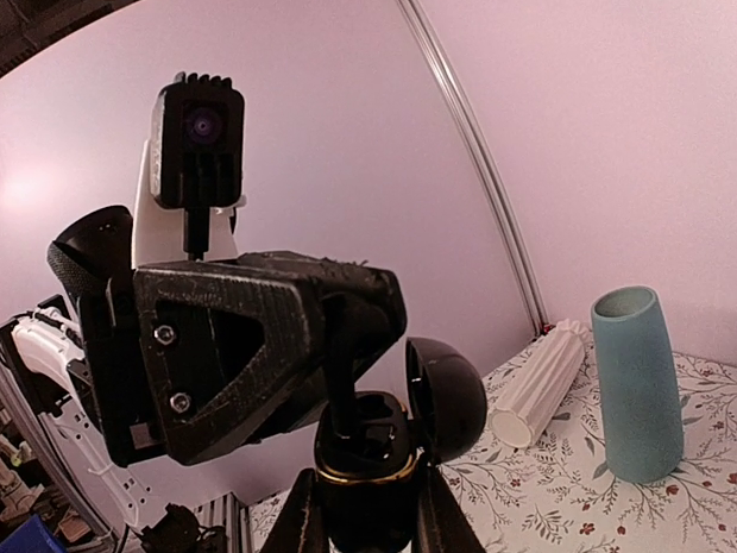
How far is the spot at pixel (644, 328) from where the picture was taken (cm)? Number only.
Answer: 30.4
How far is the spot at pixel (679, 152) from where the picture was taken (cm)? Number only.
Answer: 39.0
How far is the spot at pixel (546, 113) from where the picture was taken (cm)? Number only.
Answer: 57.4
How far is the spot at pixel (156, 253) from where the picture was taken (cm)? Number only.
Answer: 14.7
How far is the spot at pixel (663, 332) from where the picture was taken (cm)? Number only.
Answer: 31.1
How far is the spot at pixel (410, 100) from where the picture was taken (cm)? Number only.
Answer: 72.9
